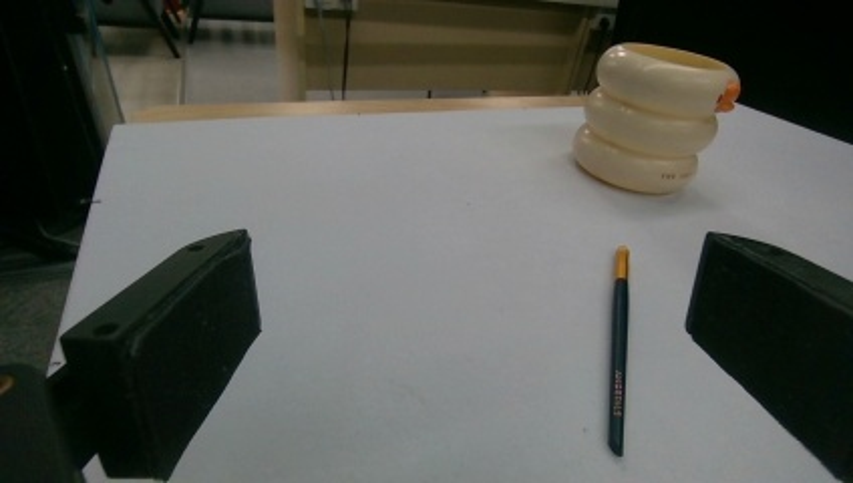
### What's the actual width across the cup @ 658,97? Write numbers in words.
Ten centimetres

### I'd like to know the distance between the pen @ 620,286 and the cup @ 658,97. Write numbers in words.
Sixteen centimetres

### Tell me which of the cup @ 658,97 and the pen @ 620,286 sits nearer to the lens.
The pen

